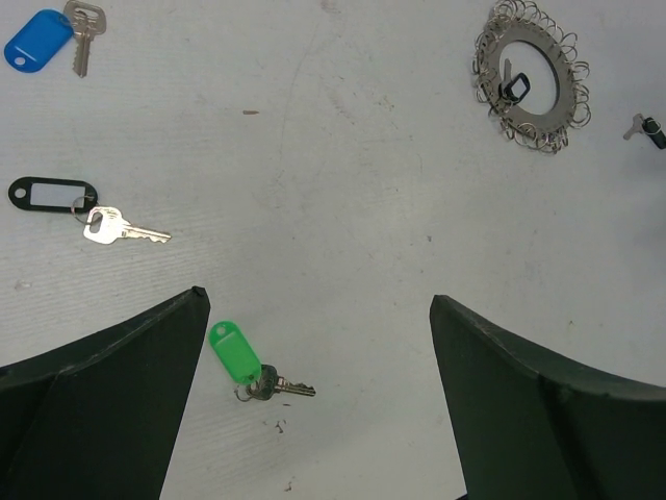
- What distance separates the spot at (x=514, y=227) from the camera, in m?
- 0.406 m
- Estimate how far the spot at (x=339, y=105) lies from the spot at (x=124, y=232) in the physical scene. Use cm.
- 19.9 cm
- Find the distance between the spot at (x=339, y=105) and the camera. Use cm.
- 34.8 cm
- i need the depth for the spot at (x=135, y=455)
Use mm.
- 99 mm
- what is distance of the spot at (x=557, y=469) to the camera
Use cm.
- 6.6 cm
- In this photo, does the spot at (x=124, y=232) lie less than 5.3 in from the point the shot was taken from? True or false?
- False
